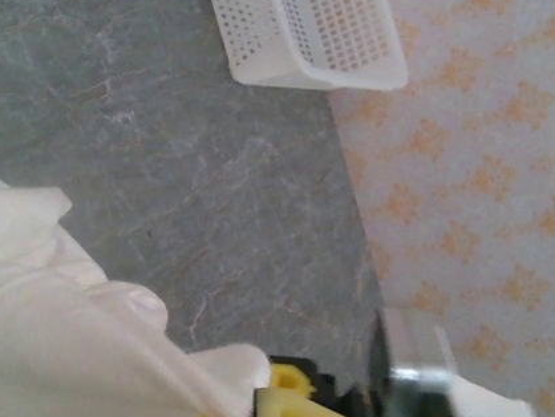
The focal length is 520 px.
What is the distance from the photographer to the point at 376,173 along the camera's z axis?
76.1 cm

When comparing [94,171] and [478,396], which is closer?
[478,396]

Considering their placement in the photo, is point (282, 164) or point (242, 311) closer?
point (242, 311)

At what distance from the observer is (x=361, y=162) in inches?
30.39

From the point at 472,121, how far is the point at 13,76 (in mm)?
532

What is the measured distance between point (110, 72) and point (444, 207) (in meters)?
0.46

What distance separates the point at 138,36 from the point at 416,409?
41.0cm

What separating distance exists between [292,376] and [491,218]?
498 millimetres

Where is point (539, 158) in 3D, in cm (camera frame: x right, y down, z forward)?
(30.9, -5.8, 63.5)

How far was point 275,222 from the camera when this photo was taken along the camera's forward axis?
0.57 m

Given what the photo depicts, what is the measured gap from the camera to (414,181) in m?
0.73

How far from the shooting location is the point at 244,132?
56.6cm

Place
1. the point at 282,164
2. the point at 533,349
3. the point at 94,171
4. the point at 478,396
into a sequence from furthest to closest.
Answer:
the point at 533,349 → the point at 282,164 → the point at 94,171 → the point at 478,396

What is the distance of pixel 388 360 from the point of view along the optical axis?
0.671 feet

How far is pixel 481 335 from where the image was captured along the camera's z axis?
0.69 m

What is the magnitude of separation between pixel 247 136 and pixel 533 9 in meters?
0.36

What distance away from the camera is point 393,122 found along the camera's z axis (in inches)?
29.03

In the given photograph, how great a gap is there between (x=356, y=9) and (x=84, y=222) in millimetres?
476

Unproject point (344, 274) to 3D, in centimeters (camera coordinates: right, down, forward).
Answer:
(8.2, 8.1, 64.8)

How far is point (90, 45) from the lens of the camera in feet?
1.43

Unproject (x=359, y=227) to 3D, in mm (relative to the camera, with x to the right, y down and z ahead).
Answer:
(108, 26, 702)

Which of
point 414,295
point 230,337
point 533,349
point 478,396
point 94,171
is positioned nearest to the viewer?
point 478,396
